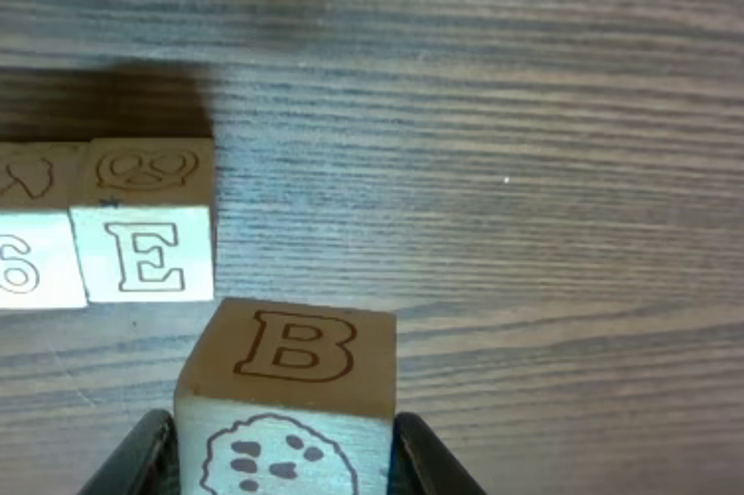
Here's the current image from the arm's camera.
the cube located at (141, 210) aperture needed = 3.0 centimetres
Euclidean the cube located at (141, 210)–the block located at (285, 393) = 6.5 centimetres
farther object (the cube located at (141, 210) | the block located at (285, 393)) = the cube
